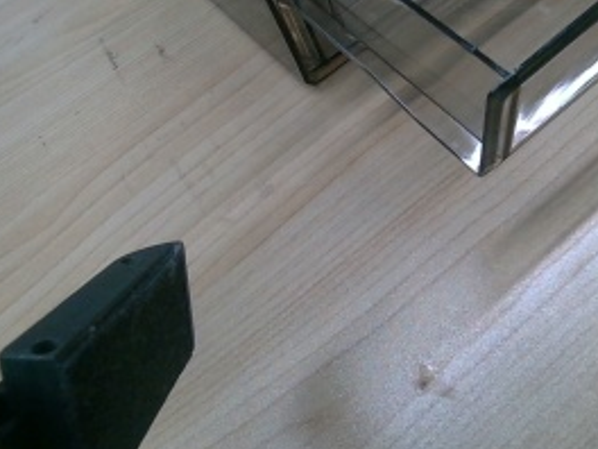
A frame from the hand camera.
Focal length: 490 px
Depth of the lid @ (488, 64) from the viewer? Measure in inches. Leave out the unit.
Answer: 3.4
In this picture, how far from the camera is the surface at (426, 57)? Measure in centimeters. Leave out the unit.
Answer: 10.4
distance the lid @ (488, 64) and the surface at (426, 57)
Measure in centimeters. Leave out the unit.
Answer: 2.0
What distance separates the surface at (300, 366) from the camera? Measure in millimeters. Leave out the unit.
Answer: 132
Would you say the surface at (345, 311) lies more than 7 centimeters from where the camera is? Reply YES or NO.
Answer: YES.
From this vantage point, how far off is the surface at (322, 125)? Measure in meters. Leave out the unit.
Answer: 0.170
